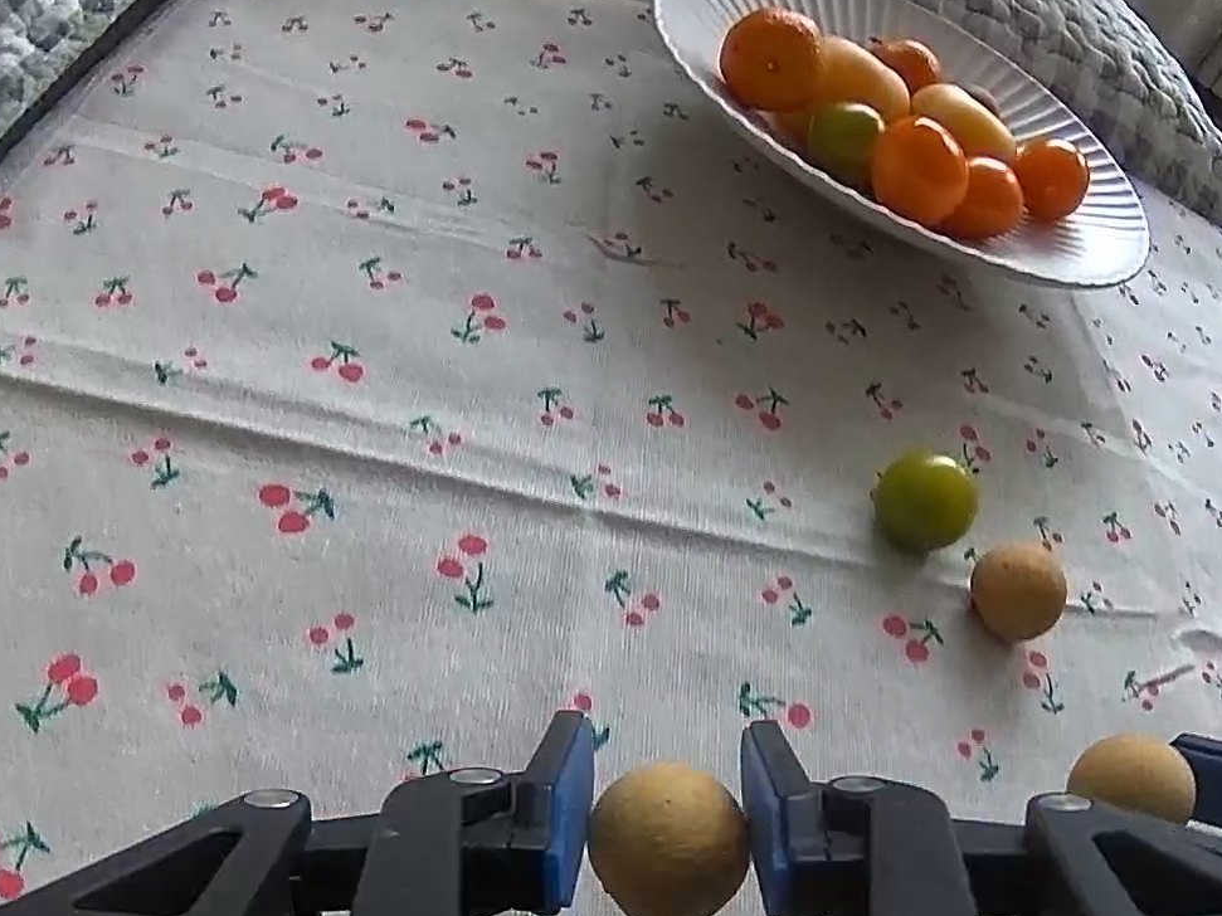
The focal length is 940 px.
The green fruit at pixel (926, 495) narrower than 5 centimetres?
yes
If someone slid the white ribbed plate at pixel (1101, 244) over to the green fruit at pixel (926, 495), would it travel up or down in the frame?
down
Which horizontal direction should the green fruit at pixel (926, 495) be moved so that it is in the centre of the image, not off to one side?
left
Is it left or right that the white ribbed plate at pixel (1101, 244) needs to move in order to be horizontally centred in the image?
left
